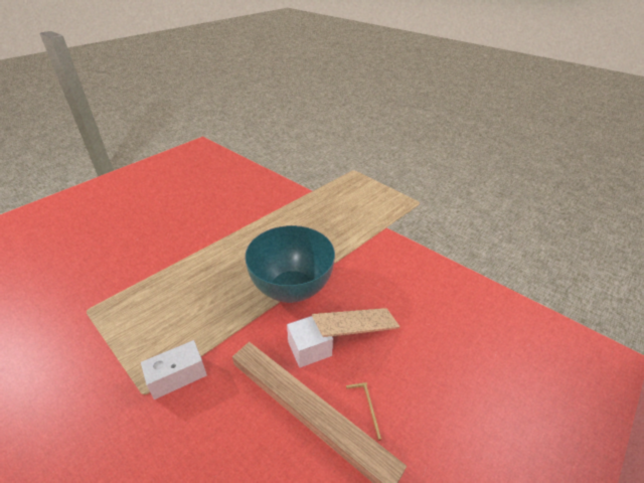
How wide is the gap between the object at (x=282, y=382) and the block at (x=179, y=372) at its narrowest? 4.0 centimetres
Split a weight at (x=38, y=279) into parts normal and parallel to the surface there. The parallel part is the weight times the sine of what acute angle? 0 degrees
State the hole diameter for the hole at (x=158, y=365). 1.4 centimetres
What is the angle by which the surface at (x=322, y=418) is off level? 0 degrees
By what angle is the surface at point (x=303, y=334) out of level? 0 degrees
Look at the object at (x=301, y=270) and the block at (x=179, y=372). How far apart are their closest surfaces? 12.2 centimetres
